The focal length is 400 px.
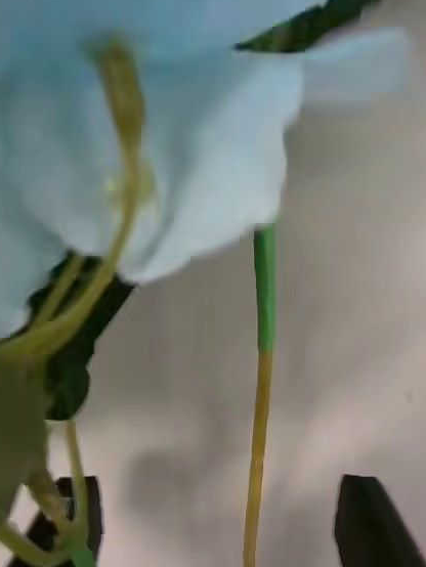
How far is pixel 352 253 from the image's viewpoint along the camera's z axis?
124mm

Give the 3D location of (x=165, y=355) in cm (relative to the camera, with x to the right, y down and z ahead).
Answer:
(-1.5, 2.3, 12.6)

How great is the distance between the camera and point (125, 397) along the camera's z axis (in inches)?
4.96

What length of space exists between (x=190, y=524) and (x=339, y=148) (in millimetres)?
127

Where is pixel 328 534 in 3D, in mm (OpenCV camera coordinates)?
(36, 79, 123)

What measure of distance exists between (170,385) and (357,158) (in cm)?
9.2

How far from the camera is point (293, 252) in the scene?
125 millimetres

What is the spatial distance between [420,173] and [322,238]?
37mm

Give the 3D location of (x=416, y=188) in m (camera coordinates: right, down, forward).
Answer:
(0.063, -0.030, 0.124)

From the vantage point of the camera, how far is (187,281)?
12.6 cm

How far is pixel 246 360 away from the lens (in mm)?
125

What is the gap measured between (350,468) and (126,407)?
7.3 cm

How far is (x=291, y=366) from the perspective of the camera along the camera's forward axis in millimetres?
124

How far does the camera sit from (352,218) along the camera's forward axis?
0.124 metres

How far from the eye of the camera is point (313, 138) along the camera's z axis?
125 mm

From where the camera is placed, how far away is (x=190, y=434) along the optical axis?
125 mm

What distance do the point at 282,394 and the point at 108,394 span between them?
5.5 cm

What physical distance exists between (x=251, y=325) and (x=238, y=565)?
2.98 inches
